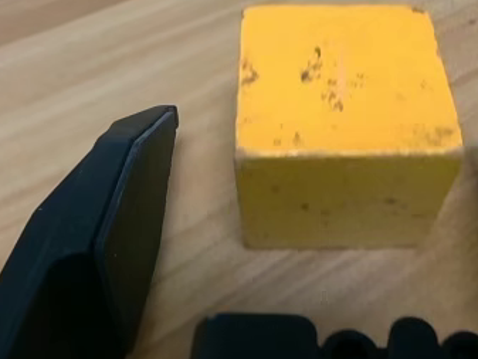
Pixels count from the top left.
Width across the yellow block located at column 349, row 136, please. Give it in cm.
The yellow block located at column 349, row 136: about 3.7 cm.
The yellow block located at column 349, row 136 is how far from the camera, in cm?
Around 9.1 cm.
